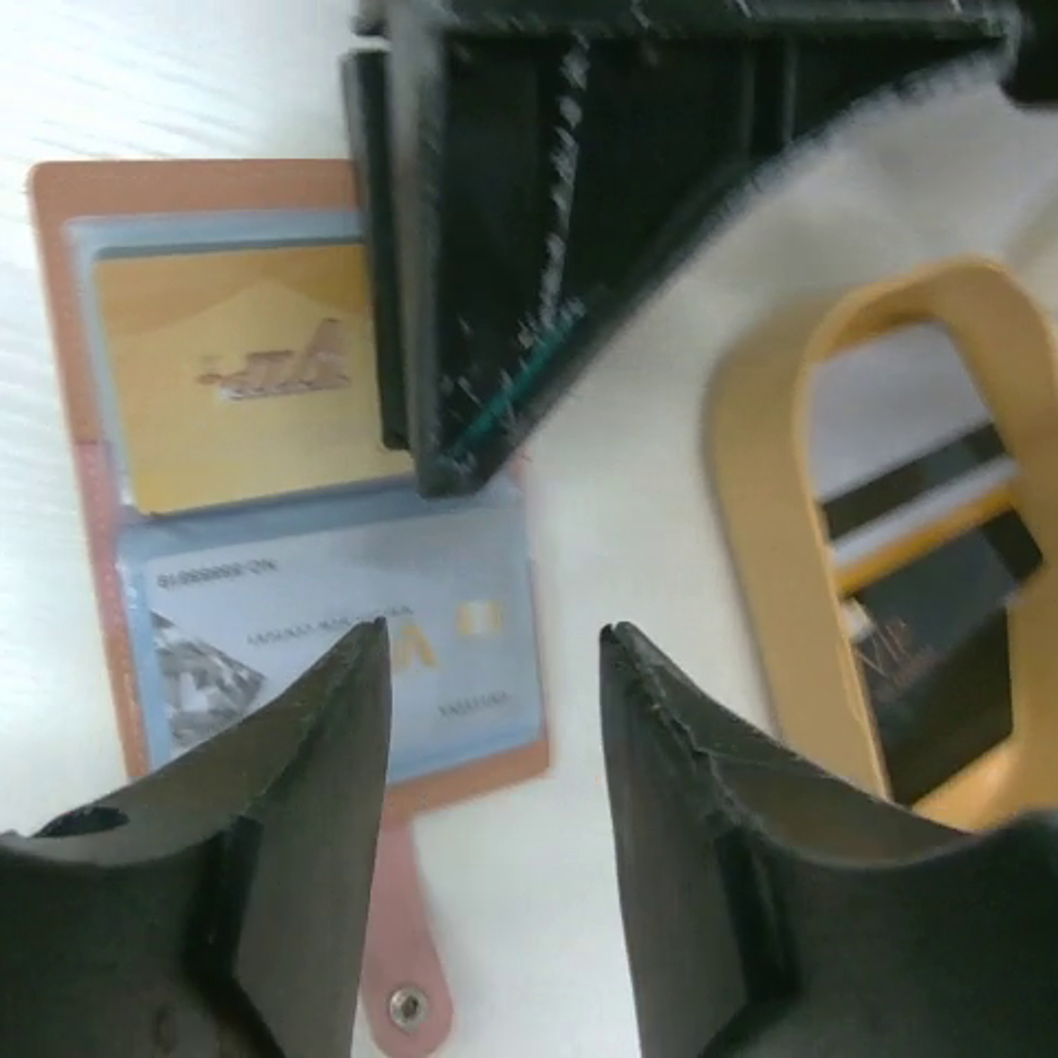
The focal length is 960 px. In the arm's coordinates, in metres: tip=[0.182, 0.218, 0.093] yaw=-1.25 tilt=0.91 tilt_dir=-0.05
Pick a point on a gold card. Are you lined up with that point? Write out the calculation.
Gold card: pixel (236, 375)
Spot straight below the gripper: (350, 586)
Error right in the picture ≈ -0.025 m
Error up in the picture ≈ 0.047 m
Picture right, in the arm's axes = (cos(yaw), sin(yaw)) = (cos(-1.25), sin(-1.25)) = (0.315, -0.949)
Picture up, in the arm's axes = (-sin(yaw), cos(yaw)) = (0.949, 0.315)
Move = error right * picture right + error up * picture up = -0.025 * (0.315, -0.949) + 0.047 * (0.949, 0.315) = (0.037, 0.039) m
New position = tip + move = (0.182, 0.218) + (0.037, 0.039) = (0.219, 0.257) m
Distance to move = sqrt(0.037^2 + 0.039^2) = 0.054 m
Lined up (within 0.02 m)? 0.054 >= 0.02, so no
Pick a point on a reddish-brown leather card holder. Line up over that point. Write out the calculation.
Reddish-brown leather card holder: pixel (320, 499)
Spot straight below the gripper: (350, 586)
Error right in the picture ≈ -0.006 m
Error up in the picture ≈ 0.020 m
Picture right, in the arm's axes = (cos(yaw), sin(yaw)) = (cos(-1.25), sin(-1.25)) = (0.315, -0.949)
Picture up, in the arm's axes = (-sin(yaw), cos(yaw)) = (0.949, 0.315)
Move = error right * picture right + error up * picture up = -0.006 * (0.315, -0.949) + 0.020 * (0.949, 0.315) = (0.017, 0.012) m
New position = tip + move = (0.182, 0.218) + (0.017, 0.012) = (0.199, 0.230) m
Distance to move = sqrt(0.017^2 + 0.012^2) = 0.021 m
Lined up before moving (within 0.02 m)? 0.021 >= 0.02, so no
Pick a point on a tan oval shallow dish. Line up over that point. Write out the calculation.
Tan oval shallow dish: pixel (765, 554)
Spot straight below the gripper: (350, 586)
Error right in the picture ≈ 0.111 m
Error up in the picture ≈ 0.004 m
Picture right, in the arm's axes = (cos(yaw), sin(yaw)) = (cos(-1.25), sin(-1.25)) = (0.315, -0.949)
Picture up, in the arm's axes = (-sin(yaw), cos(yaw)) = (0.949, 0.315)
Move = error right * picture right + error up * picture up = 0.111 * (0.315, -0.949) + 0.004 * (0.949, 0.315) = (0.039, -0.104) m
New position = tip + move = (0.182, 0.218) + (0.039, -0.104) = (0.221, 0.114) m
Distance to move = sqrt(0.039^2 + (-0.104)^2) = 0.111 m
Lined up before moving (within 0.02 m)? 0.111 >= 0.02, so no
